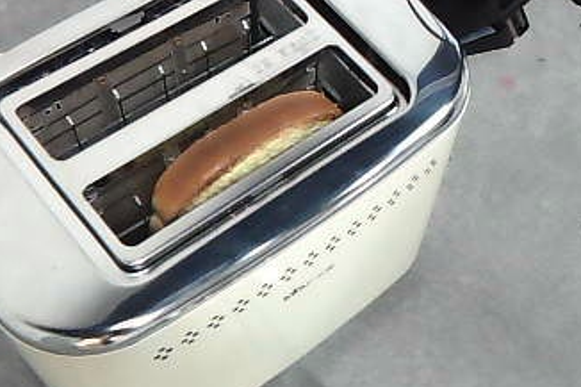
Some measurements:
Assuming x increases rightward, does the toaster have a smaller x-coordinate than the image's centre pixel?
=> yes
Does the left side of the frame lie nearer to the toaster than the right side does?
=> yes
